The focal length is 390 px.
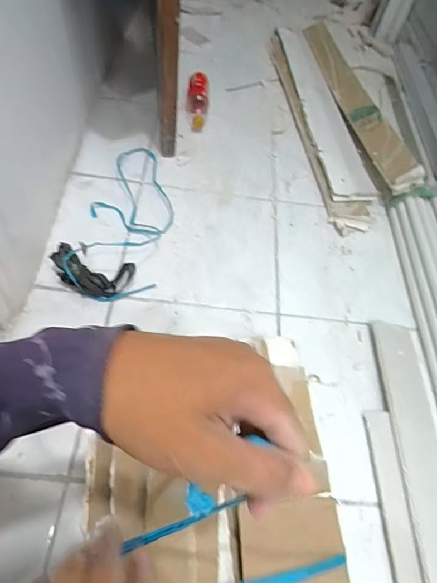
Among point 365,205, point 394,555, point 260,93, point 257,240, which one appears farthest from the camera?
point 260,93

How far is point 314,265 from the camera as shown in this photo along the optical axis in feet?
2.676

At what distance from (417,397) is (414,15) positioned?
1.354 meters

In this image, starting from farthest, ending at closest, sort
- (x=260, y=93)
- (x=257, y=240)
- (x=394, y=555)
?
(x=260, y=93)
(x=257, y=240)
(x=394, y=555)

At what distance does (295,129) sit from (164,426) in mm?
1071

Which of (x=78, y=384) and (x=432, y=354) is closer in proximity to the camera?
(x=78, y=384)

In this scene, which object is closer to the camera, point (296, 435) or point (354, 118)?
point (296, 435)

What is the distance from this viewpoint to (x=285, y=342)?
0.571 m

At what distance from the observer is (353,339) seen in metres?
0.733

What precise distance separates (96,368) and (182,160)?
2.816ft

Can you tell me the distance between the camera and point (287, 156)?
1.007 m

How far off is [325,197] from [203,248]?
0.320 m

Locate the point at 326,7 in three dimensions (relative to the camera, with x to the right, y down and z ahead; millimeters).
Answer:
(456, -1200, 1653)

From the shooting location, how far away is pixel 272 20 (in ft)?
4.554

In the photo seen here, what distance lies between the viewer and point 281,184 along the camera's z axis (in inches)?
37.44

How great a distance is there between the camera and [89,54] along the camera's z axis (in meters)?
0.949

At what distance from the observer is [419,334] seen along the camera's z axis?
0.759m

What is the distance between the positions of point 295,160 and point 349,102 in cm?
30.7

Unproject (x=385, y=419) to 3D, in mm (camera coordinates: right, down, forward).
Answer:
(272, 209, 638)

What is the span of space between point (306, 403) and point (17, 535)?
415 mm

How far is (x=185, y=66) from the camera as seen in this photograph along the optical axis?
1.189 m

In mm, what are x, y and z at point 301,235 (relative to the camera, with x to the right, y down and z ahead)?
(184, -124, 866)
